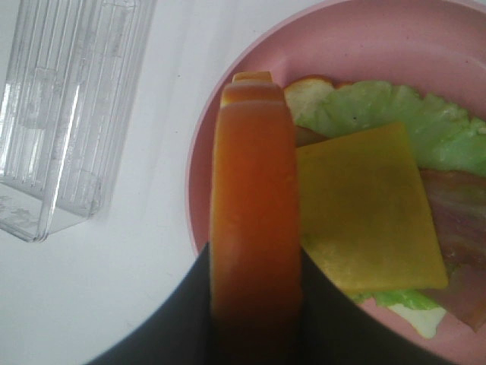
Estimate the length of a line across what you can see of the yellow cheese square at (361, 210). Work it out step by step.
Real size ≈ 9.0 cm
Edges: (342, 136), (386, 305)
Apparent size = sqrt((386 - 342)^2 + (305 - 136)^2) = 175 px
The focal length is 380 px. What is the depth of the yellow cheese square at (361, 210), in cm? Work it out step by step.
Depth = focal length * real size / apparent size = 380 * 9.0 / 175 = 19.5 cm
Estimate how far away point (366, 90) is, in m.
0.19
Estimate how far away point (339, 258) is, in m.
0.19
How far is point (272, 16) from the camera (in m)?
0.24
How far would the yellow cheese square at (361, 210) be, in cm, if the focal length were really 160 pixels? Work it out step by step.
Depth = focal length * real size / apparent size = 160 * 9.0 / 175 = 8.2 cm
